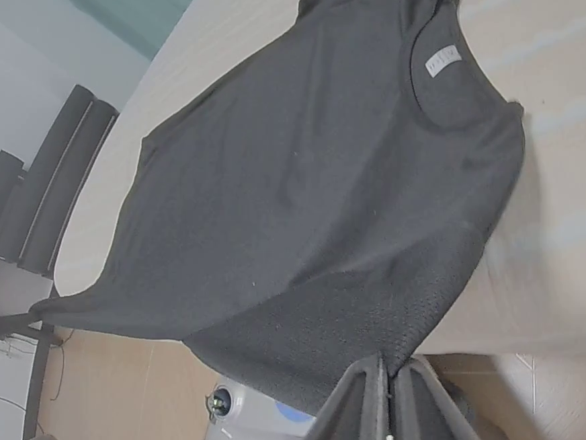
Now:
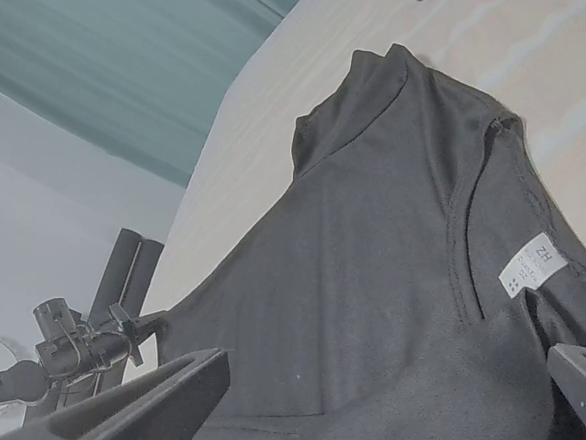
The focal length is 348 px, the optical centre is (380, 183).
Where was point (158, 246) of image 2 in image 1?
[108, 106]
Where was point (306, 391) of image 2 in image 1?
[288, 138]
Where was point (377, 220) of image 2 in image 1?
[358, 43]
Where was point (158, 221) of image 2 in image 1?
[115, 85]
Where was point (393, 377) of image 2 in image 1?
[353, 115]
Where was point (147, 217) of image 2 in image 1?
[103, 79]
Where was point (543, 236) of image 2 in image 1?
[452, 46]
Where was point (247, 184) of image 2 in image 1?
[244, 33]
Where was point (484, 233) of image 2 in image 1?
[422, 47]
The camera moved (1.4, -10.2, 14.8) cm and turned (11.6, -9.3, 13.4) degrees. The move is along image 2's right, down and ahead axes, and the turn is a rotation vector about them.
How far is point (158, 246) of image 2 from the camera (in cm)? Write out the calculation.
Same point in image 1: (108, 106)
Lens distortion: too large to triangulate
Depth by eye ≈ 211.5 cm
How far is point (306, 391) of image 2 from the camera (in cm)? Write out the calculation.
Same point in image 1: (288, 138)
Lens distortion: too large to triangulate
Depth by eye ≈ 21.8 cm
